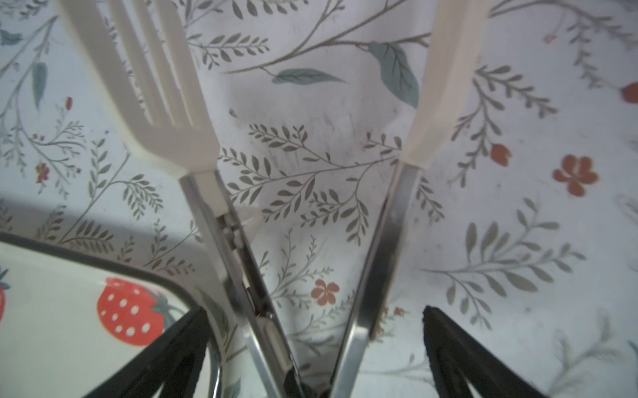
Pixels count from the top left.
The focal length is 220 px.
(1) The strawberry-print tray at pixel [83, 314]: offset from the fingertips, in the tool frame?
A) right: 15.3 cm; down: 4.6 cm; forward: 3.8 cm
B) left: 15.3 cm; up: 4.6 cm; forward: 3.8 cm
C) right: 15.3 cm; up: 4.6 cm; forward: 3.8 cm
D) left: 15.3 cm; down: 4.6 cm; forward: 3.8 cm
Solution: D
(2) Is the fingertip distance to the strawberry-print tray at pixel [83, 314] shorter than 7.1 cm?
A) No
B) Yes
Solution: A
